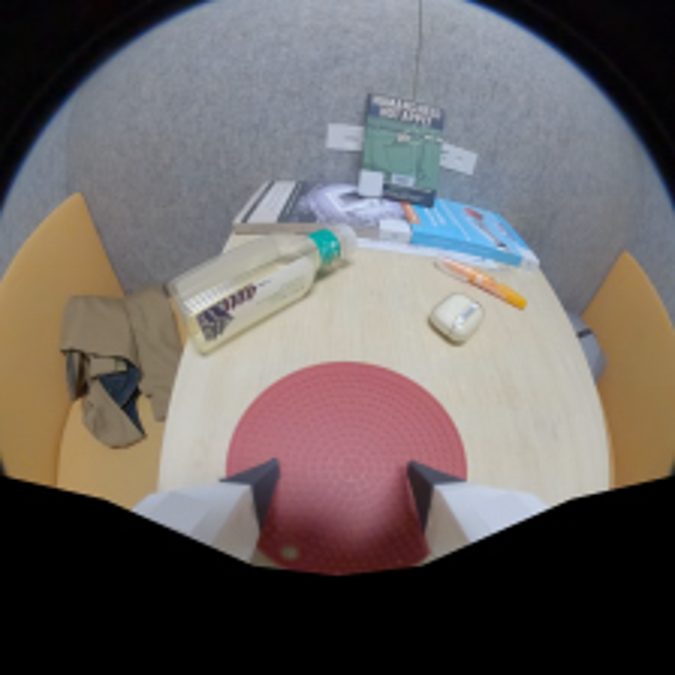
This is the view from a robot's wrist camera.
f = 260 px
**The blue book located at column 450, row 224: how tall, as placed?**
Its top is 2.6cm up.

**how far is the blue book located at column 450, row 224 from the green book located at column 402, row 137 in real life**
Roughly 17.6cm.

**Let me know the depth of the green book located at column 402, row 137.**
The green book located at column 402, row 137 sits about 33.5cm away.

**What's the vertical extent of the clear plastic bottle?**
It's 5.5cm tall.

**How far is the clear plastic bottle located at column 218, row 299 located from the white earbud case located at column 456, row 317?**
Roughly 21.0cm.

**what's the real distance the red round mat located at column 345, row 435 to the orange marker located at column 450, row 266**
Best guess: 25.3cm.

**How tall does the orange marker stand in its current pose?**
I'd say 1.6cm.

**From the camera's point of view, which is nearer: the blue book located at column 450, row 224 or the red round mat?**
The red round mat, it seems.

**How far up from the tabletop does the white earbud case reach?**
It's 2.7cm tall.

